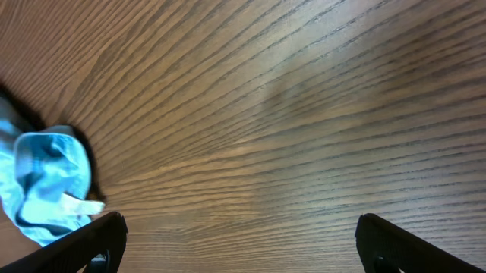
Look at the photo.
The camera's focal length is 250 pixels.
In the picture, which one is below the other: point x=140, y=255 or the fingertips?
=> point x=140, y=255
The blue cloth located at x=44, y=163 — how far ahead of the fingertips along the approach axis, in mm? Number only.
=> 173
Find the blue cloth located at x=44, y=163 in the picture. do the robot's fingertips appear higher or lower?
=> lower
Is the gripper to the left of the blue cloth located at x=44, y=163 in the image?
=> no
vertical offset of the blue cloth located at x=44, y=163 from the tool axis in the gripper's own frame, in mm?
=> down by 77
